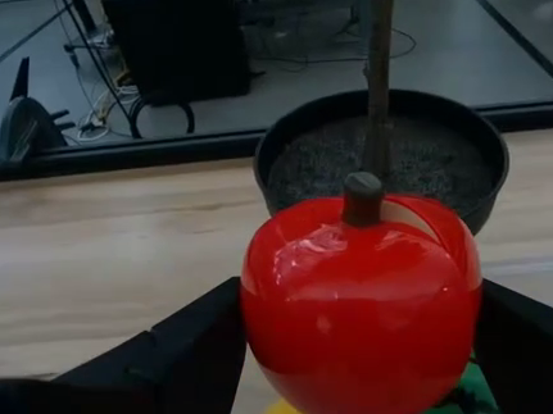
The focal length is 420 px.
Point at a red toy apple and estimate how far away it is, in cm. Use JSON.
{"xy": [363, 280], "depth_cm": 7.7}
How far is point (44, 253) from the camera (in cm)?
31.5
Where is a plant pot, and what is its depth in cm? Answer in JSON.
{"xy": [417, 107], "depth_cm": 24.5}
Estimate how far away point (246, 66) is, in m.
2.216
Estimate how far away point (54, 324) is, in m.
0.266
